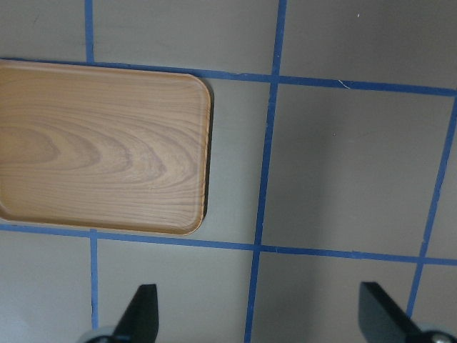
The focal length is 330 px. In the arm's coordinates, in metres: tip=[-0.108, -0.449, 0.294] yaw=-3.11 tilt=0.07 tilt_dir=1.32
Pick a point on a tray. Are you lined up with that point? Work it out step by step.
Tray: pixel (103, 146)
Where the gripper would land: (245, 172)
Gap right in the picture ≈ -0.195 m
Gap up in the picture ≈ 0.042 m
Picture right, in the arm's axes = (cos(yaw), sin(yaw)) = (cos(-3.11), sin(-3.11)) = (-1.000, -0.032)
Picture up, in the arm's axes = (-sin(yaw), cos(yaw)) = (0.032, -1.000)
Move = gap right · picture right + gap up · picture up = -0.195 · (-1.000, -0.032) + 0.042 · (0.032, -1.000) = (0.196, -0.036) m
New position = tip + move = (-0.108, -0.449) + (0.196, -0.036) = (0.088, -0.485) m
Length of the move = √(0.196² + (-0.036)²) = 0.199 m
Lined up (within 0.02 m)? 0.199 ≥ 0.02, so no
